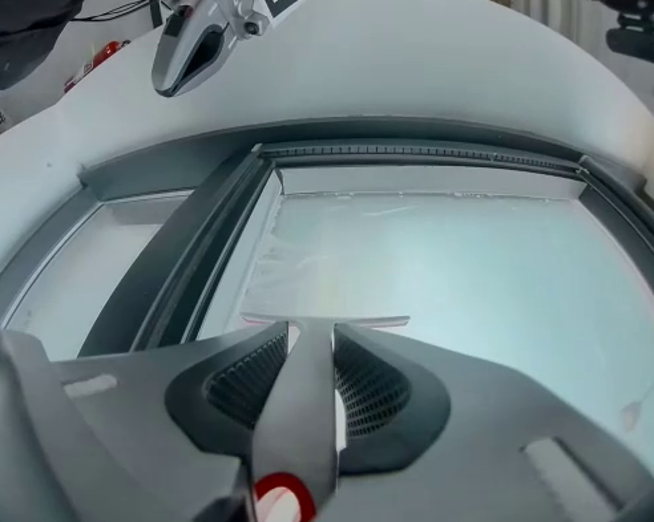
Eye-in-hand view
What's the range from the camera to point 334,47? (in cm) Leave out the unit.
22.4

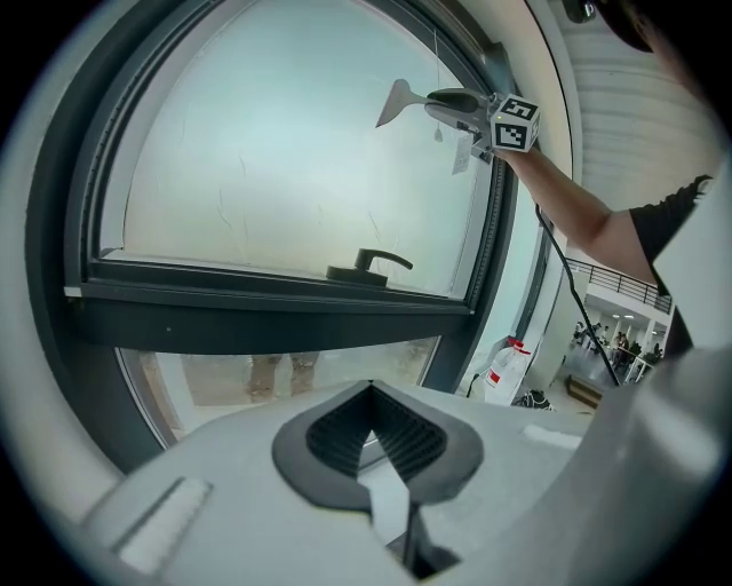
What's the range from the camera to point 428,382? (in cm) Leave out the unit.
64.2

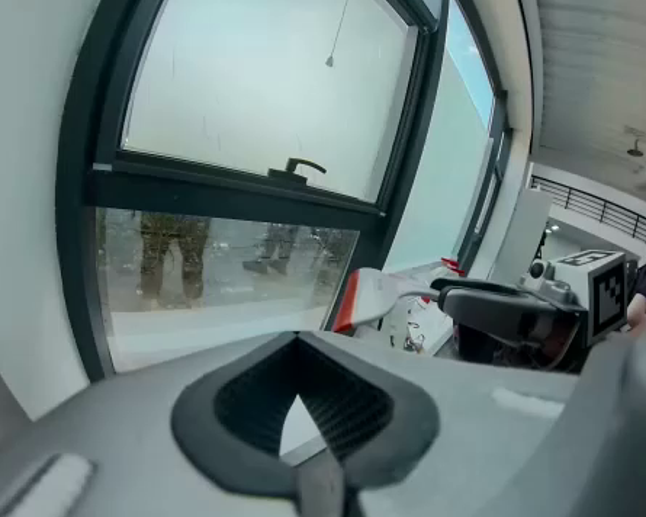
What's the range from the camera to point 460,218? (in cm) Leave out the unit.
188.9

